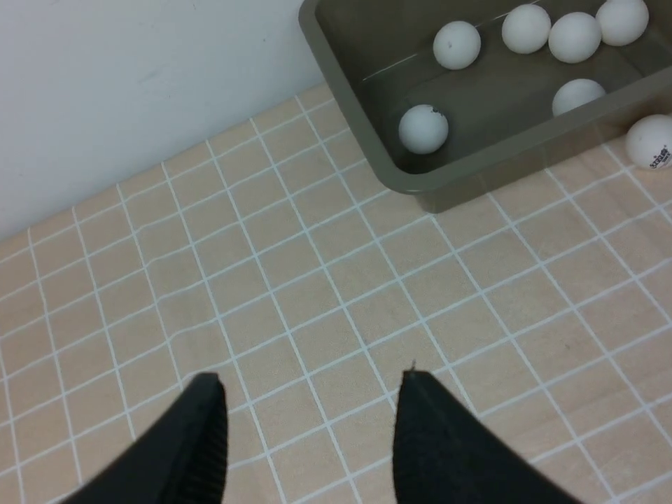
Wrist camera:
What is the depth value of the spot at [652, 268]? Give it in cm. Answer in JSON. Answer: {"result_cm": 46.1}
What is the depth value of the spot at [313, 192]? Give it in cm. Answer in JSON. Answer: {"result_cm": 55.1}
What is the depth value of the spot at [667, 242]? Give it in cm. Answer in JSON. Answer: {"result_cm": 46.8}
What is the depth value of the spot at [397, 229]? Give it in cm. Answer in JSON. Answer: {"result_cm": 51.6}
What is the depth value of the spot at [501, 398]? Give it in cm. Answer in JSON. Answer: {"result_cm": 43.8}
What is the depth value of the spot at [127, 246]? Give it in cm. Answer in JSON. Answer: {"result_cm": 56.3}
